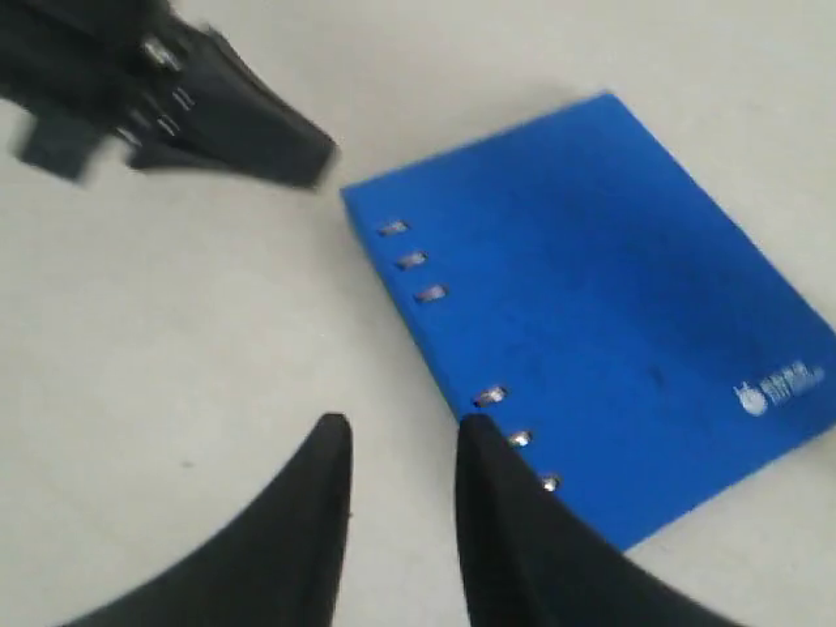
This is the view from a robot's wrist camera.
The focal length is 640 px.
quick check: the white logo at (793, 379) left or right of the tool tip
right
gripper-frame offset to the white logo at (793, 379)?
right: 14.2 cm, down: 4.5 cm, forward: 11.1 cm
